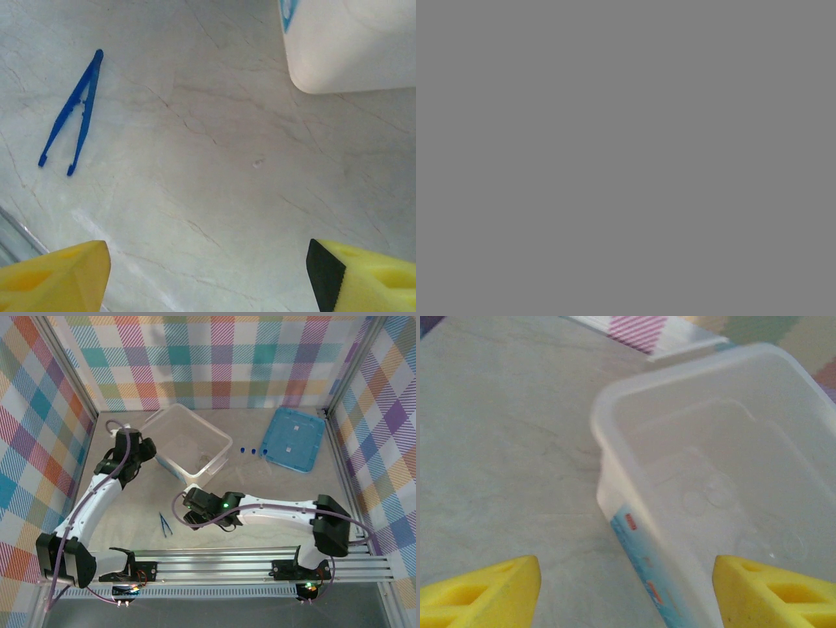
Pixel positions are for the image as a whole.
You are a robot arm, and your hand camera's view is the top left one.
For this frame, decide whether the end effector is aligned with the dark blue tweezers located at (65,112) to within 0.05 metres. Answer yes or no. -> no
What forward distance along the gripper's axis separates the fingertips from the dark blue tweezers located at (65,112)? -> About 0.137 metres, forward only.
